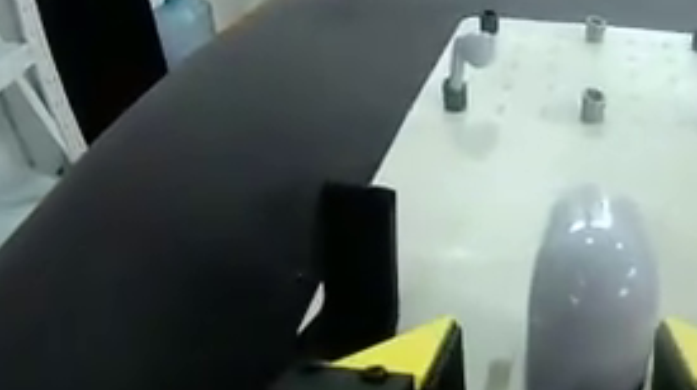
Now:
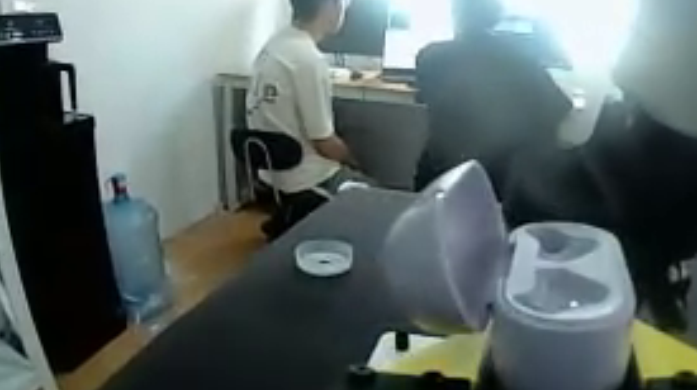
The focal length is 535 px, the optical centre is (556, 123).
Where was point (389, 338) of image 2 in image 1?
[470, 23]
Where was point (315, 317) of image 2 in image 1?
[376, 23]
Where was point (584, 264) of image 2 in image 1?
moved
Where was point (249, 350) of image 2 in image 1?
[290, 65]
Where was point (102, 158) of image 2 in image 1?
out of view
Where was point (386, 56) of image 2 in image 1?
out of view
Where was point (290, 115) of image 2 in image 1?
out of view
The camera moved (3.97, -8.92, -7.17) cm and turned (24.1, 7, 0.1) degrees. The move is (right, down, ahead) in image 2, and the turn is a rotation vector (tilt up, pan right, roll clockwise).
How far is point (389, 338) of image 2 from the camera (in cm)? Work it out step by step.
Match in image 1: (470, 23)
Lens distortion: too large to triangulate
Estimated depth ≈ 37.1 cm
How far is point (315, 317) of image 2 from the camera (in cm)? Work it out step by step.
Match in image 1: (376, 23)
Lens distortion: too large to triangulate
Estimated depth ≈ 39.3 cm
